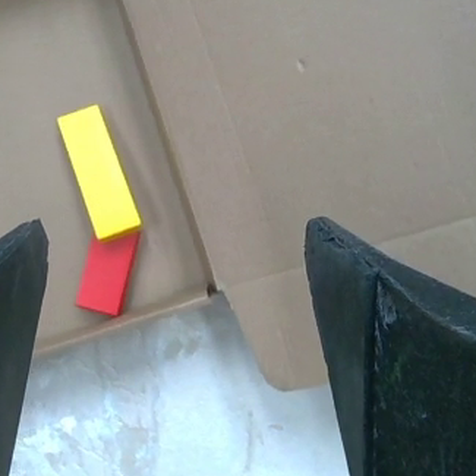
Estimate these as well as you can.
Input: What horizontal direction, left or right, takes the yellow block located at (103, 183) to the box located at (343, 24) in this picture?
Output: right
Input: Would advancing the gripper 20 cm along its pointing direction carry the fingertips beyond the point level with the box located at (343, 24)? True or false?
Output: True.
